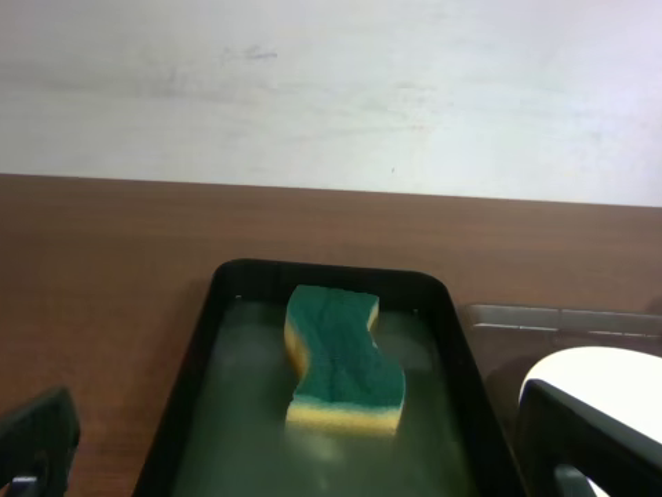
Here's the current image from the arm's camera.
If a marble started at the tray seen at (x=226, y=450) and rolled straight toward the left edge of the photo, would it cross the photo's centre line?
a. yes b. no
b.
If one arm comes in from the left edge of the photo and another from the right, which arm is farther from the tray seen at (x=226, y=450), right or left?
a. right b. left
a.
